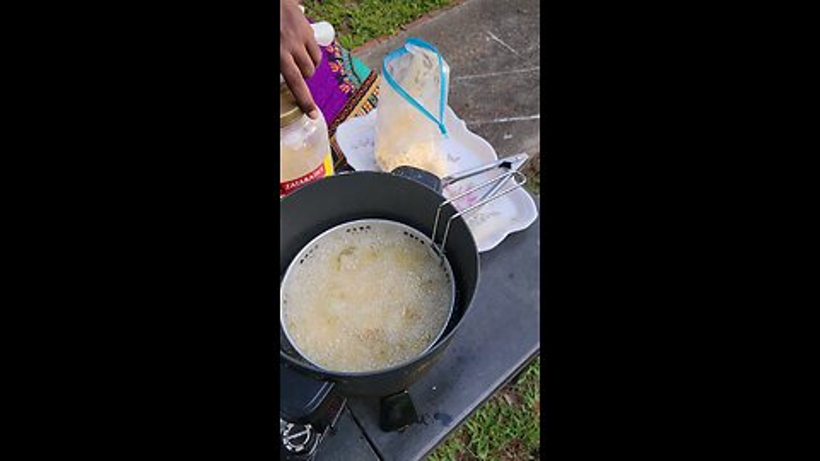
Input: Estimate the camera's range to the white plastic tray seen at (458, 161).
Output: About 1452 mm from the camera.
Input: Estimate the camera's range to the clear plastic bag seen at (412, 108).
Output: About 1331 mm from the camera.
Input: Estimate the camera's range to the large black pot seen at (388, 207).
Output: About 1150 mm from the camera.
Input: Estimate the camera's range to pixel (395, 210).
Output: About 1149 mm from the camera.
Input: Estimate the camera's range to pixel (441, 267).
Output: About 1122 mm from the camera.
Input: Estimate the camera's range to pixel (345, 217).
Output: About 1164 mm from the camera.
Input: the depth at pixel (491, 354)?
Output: About 1209 mm from the camera.
